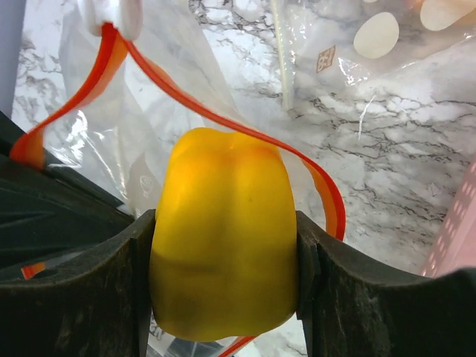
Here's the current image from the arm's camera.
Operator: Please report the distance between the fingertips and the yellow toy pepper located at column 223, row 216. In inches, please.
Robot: Around 1.5 inches, I'd say.
